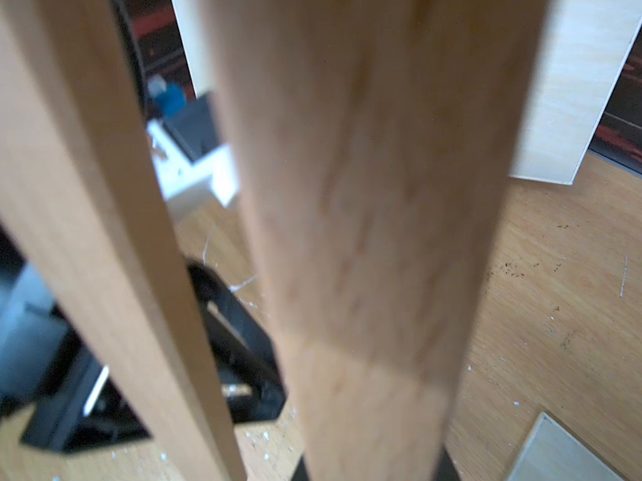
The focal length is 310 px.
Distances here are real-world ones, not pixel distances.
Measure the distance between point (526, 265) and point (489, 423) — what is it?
0.162 m

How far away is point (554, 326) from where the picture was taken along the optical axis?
0.282 metres

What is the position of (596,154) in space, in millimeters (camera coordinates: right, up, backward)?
(389, 114, -388)

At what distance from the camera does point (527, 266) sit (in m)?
0.318

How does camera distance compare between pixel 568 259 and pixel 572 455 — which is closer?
pixel 572 455

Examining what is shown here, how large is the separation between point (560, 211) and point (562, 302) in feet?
0.379

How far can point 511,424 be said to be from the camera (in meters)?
0.250

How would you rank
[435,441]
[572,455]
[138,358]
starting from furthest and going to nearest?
[572,455] → [138,358] → [435,441]

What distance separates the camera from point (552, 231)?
1.093 feet

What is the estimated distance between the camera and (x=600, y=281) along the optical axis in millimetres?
295

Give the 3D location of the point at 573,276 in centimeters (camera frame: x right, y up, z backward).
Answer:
(27.6, -3.7, -30.3)

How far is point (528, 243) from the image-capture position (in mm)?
331

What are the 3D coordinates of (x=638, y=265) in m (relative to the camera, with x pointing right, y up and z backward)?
(0.348, -0.026, -0.295)

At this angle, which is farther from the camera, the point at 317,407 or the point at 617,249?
the point at 617,249

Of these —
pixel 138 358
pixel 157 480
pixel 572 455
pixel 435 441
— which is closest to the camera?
pixel 435 441

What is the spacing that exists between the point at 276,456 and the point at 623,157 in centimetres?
53.6

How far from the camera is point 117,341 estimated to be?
0.077 metres

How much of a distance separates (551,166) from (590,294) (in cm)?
13.5

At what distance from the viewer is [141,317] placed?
7.1 centimetres

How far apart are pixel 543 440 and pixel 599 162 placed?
0.340 meters

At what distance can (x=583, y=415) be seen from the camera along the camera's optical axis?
0.242 meters

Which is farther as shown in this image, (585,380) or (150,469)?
(150,469)

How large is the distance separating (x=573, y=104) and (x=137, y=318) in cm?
37.6
